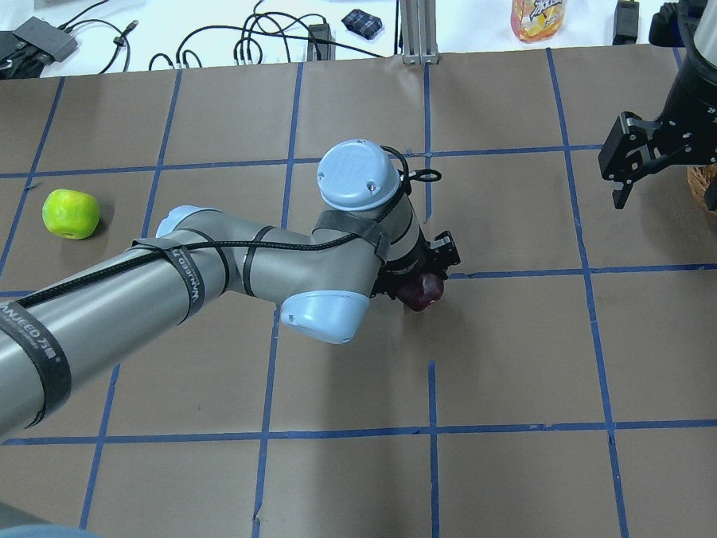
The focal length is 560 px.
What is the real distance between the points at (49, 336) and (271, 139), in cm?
73.0
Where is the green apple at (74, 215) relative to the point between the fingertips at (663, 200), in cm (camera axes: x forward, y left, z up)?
33.6, 80.4, 2.8
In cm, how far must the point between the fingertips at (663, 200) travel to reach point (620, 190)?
5.5
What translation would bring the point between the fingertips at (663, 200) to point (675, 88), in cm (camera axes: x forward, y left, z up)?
-11.7, 4.2, 7.2
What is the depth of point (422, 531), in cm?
72.9
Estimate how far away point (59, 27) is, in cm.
126.7
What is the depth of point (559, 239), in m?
0.901
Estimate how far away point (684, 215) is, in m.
0.904
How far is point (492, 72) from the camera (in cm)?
104.8
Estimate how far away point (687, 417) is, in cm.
77.3
